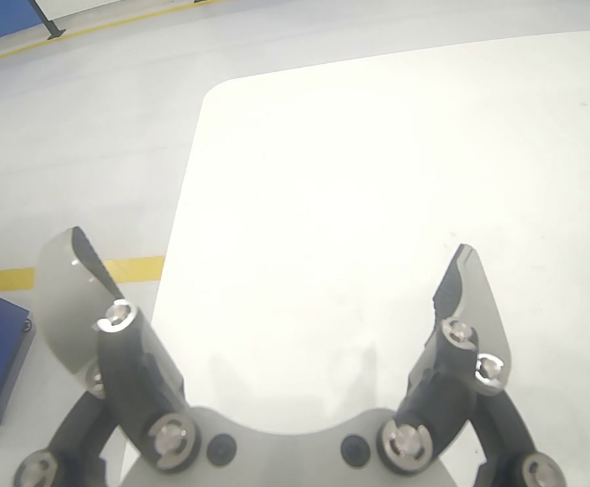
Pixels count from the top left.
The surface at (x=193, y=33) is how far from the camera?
2220 millimeters.
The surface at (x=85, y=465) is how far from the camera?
71 millimeters.
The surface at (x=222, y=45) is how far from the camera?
2039 millimeters.
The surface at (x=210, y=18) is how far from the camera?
2310 millimeters.
